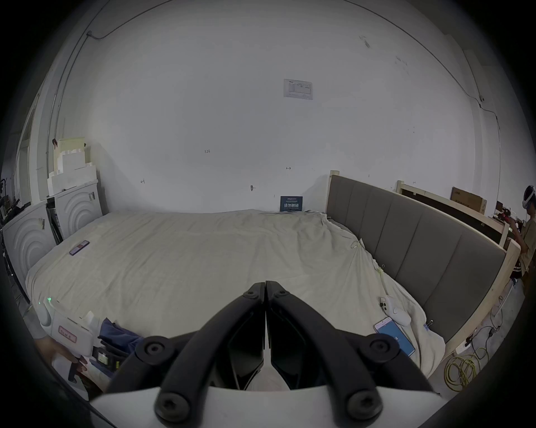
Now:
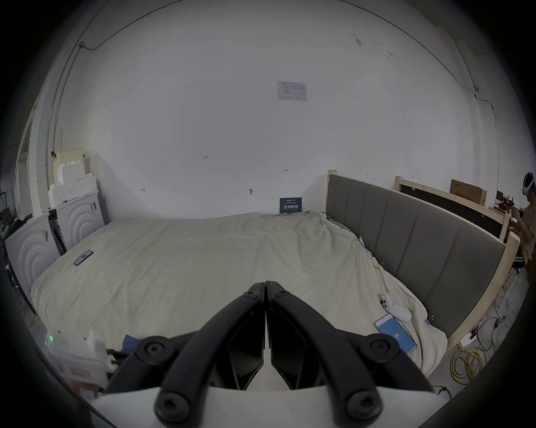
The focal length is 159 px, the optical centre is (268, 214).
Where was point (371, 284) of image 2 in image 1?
[370, 286]
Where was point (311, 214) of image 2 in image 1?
[311, 213]
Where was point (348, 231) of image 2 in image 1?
[349, 232]
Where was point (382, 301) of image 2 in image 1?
[382, 304]
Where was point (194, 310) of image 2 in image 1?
[189, 306]
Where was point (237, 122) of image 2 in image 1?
[242, 118]
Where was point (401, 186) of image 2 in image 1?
[402, 191]
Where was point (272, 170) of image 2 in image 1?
[275, 168]
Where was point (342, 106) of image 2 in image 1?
[348, 107]
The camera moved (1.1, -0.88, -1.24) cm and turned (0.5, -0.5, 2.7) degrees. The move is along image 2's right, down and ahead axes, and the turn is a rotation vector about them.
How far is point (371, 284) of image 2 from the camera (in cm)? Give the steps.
Same point in image 1: (370, 286)
Lens distortion: too large to triangulate
Depth by eye ≈ 44.4 cm
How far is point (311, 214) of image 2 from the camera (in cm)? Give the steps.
Same point in image 1: (311, 213)
Lens distortion: small
Corrected for the turn = (311, 213) rotated by (-0.5, 0.5, -2.7) degrees = (312, 212)
Disparity in y = 212 − 214 = -2 px, too small to triangulate
Depth by eye ≈ 116.1 cm
